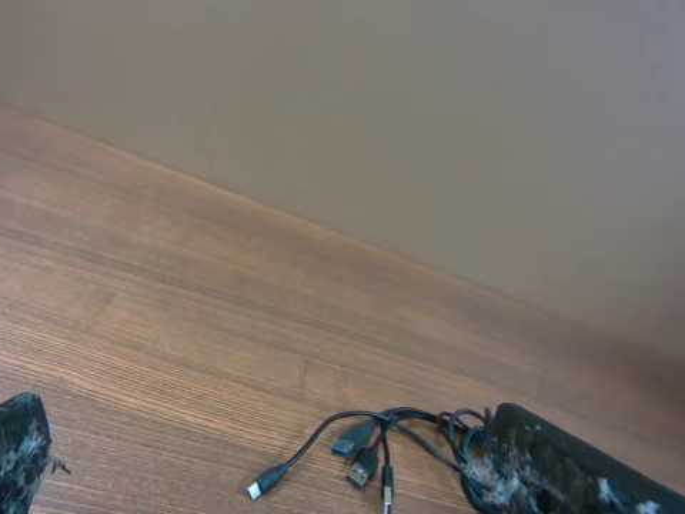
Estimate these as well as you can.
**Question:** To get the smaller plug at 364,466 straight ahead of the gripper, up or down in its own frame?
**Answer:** Down

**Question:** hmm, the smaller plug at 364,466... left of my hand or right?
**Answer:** Right

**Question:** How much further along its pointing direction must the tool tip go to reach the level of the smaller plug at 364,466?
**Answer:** 0.147 metres

